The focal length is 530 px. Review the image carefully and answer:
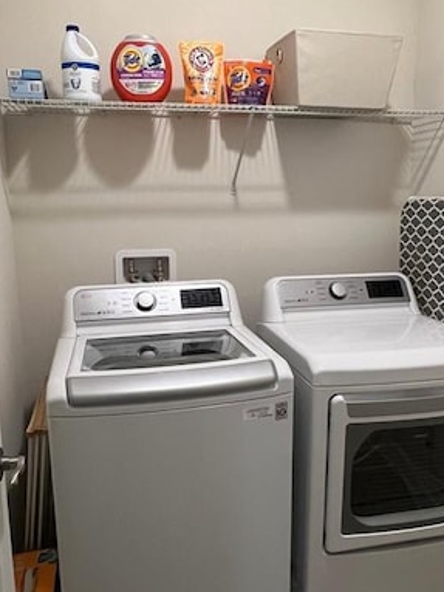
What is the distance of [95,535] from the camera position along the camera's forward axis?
55.2 inches

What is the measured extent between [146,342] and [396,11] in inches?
69.1

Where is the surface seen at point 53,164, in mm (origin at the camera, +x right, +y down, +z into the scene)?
(-640, -501, 2013)

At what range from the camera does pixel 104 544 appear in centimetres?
141

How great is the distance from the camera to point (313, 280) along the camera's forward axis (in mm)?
2062

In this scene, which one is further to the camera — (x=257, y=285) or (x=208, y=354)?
(x=257, y=285)

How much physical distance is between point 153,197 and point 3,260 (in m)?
0.63

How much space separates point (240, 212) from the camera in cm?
222

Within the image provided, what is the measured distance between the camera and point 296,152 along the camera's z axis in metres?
2.23

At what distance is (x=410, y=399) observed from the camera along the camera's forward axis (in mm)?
1563

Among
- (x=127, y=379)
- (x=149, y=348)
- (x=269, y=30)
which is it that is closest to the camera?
(x=127, y=379)

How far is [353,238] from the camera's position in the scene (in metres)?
2.36

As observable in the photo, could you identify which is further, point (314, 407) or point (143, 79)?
point (143, 79)

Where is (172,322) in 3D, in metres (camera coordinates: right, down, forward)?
(-0.18, 0.09, 1.89)

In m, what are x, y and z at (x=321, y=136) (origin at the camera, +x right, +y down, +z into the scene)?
(0.42, -0.68, 2.24)

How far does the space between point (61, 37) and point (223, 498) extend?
5.65ft

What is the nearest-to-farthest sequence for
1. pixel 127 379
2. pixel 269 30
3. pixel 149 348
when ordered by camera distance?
pixel 127 379 → pixel 149 348 → pixel 269 30

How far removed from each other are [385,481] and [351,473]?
172mm

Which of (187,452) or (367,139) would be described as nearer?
(187,452)

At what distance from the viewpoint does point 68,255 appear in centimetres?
208

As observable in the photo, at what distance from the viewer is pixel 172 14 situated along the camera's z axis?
6.70 feet

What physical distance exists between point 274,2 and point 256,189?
74 centimetres

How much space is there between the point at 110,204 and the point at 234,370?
0.98 m
